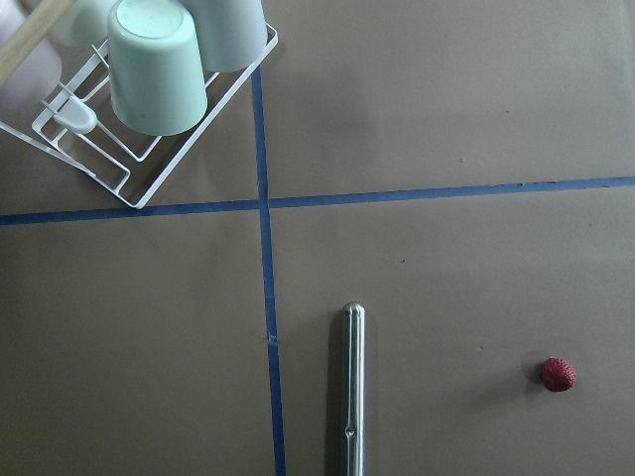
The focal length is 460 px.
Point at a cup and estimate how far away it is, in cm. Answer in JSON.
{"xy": [157, 83], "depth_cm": 33.0}
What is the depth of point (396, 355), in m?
0.453
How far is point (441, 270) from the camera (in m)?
0.462
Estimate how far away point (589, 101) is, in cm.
48.3
